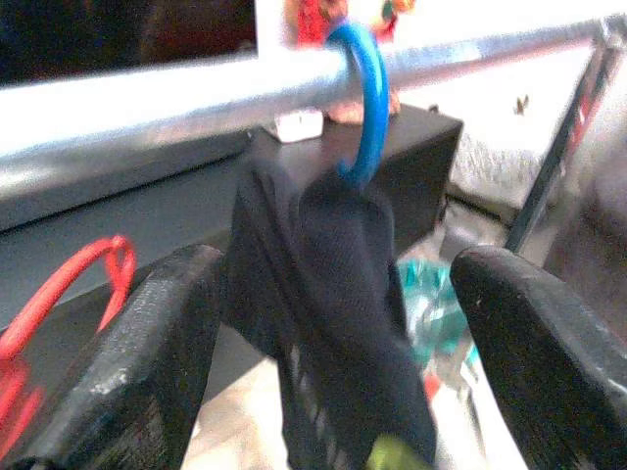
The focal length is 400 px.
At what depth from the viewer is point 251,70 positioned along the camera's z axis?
0.352ft

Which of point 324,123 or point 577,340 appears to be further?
point 324,123

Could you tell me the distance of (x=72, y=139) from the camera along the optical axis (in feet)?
0.279

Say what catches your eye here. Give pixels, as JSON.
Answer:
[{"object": "blue hanger", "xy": [369, 109]}, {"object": "dark garment", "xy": [334, 303]}]

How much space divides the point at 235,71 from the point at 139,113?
2.8 centimetres

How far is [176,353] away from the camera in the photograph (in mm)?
67

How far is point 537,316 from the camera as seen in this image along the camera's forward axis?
67 mm

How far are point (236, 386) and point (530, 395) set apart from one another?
3.219ft

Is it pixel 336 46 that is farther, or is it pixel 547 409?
pixel 336 46

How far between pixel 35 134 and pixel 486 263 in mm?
99

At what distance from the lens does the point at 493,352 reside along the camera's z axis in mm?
83

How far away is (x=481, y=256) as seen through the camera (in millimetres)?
93

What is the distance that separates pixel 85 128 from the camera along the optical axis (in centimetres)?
8.6

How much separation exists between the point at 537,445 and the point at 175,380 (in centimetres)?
6.3

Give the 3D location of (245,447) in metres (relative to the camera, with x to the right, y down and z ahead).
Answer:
(-0.154, 0.461, 0.856)

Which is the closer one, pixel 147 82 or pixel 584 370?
pixel 584 370

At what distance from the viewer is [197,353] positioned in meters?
0.076

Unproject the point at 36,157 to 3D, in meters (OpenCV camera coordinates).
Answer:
(-0.058, -0.016, 0.082)
